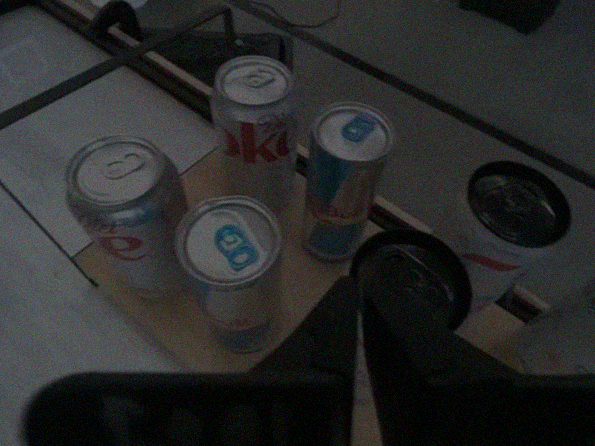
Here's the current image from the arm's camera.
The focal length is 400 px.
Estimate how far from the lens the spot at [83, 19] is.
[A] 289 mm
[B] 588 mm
B
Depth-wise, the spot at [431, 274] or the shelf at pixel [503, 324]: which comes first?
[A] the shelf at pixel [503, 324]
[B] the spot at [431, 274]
B
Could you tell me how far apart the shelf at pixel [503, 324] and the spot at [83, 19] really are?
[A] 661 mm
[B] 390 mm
A
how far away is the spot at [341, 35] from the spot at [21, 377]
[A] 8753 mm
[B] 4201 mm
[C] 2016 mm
C
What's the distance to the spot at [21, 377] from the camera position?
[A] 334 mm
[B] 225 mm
A
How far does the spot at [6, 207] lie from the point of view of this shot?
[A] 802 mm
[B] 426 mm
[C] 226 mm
B
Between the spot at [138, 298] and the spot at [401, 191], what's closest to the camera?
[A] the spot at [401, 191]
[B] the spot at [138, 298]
B
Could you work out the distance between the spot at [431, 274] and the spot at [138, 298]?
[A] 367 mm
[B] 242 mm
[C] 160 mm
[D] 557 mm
B
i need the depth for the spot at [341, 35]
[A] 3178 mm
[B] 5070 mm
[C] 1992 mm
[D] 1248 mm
C
